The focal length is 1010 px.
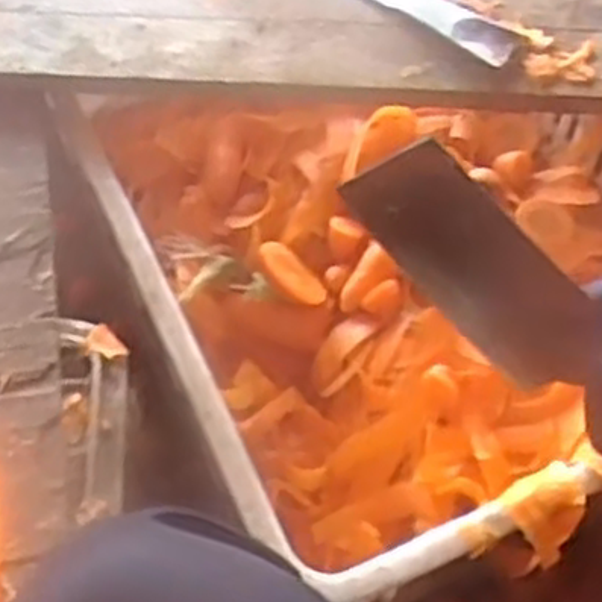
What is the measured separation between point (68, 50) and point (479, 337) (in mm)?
348

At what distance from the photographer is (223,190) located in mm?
791

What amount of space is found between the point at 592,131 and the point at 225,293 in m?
0.279

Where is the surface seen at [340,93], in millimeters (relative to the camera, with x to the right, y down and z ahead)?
(27, -139, 671)

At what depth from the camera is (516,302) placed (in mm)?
513

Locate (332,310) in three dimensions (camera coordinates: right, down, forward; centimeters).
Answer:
(2.2, 0.6, 72.7)

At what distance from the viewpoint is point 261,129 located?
2.660ft

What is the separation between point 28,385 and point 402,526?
0.241m

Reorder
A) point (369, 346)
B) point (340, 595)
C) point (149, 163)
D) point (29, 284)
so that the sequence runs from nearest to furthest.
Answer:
1. point (340, 595)
2. point (29, 284)
3. point (369, 346)
4. point (149, 163)

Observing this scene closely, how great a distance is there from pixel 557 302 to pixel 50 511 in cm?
29.0

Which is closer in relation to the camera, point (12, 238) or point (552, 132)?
point (12, 238)

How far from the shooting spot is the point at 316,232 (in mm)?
745

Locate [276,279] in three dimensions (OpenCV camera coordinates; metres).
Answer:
(-0.017, -0.015, 0.712)

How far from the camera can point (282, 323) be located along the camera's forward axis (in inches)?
28.86

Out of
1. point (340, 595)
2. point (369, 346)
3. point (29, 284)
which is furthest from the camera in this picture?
point (369, 346)

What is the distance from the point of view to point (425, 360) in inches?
26.06

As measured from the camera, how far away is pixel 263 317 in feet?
2.394

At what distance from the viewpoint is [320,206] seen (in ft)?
2.441

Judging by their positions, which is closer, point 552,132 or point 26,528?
point 26,528

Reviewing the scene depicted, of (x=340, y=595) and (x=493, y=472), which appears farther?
(x=493, y=472)

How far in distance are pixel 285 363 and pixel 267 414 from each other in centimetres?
6.6

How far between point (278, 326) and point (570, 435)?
225 millimetres

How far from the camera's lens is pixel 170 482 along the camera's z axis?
2.832 feet
